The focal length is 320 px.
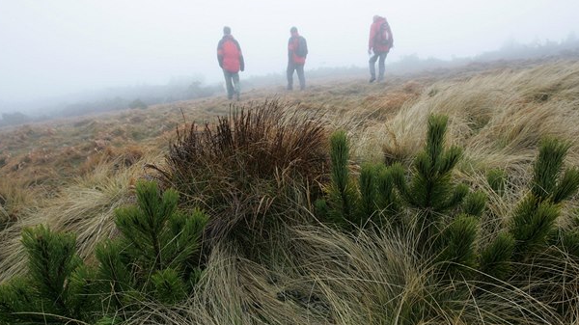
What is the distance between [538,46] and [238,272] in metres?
39.7

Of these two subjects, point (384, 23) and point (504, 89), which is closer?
point (504, 89)

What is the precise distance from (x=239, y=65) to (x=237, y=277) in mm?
12204

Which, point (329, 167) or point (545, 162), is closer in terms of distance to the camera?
point (545, 162)

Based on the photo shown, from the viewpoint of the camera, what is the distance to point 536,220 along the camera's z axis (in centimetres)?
106

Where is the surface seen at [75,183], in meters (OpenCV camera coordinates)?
(-2.71, 0.27, 4.05)

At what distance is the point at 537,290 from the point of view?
4.26ft

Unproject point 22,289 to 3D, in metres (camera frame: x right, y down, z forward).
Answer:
(-0.82, 0.39, 0.99)

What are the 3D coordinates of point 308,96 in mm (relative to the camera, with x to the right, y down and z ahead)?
(607, -2119, 10298)

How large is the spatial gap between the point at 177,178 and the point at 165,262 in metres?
0.96

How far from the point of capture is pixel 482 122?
3693 millimetres

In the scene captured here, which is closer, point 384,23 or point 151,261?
point 151,261

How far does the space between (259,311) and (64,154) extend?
18.5ft

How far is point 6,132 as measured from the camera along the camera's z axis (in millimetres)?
11775

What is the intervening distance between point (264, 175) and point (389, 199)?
0.88 m

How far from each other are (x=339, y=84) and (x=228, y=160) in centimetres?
1415

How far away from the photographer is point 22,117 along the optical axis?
2217cm

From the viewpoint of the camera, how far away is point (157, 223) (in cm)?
109

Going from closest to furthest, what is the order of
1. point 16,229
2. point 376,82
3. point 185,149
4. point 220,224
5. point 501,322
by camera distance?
point 501,322, point 220,224, point 185,149, point 16,229, point 376,82

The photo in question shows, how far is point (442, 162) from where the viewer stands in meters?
1.23

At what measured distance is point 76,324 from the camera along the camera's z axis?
1103 millimetres

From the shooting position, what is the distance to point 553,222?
1.06 metres

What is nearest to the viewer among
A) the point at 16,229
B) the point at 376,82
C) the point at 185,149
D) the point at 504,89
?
the point at 185,149
